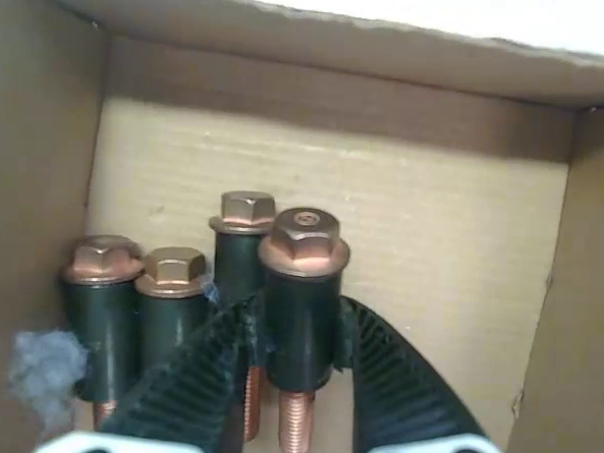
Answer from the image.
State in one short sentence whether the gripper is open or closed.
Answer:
The gripper is partly closed, with its fingers on either side of a bolt.
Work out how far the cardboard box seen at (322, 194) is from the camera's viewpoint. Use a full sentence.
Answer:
Seen from the camera, the cardboard box seen at (322, 194) lies at a depth of 13.9 centimeters.
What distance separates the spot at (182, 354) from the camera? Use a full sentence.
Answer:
The distance from the camera to the spot at (182, 354) is 9.4 centimeters.
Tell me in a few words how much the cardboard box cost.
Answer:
Can't tell from the photo.
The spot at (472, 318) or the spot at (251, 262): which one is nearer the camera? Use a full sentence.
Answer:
From the camera's viewpoint, the closer of the spot at (472, 318) and the spot at (251, 262) is the spot at (251, 262).
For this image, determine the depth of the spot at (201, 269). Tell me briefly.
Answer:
The spot at (201, 269) is at a depth of 12.8 centimeters.
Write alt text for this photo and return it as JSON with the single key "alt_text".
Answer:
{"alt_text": "A gripper with black ribbed fingers around a copper-coloured bolt with a dark sleeve, with three similar bolts nearby in a cardboard box."}
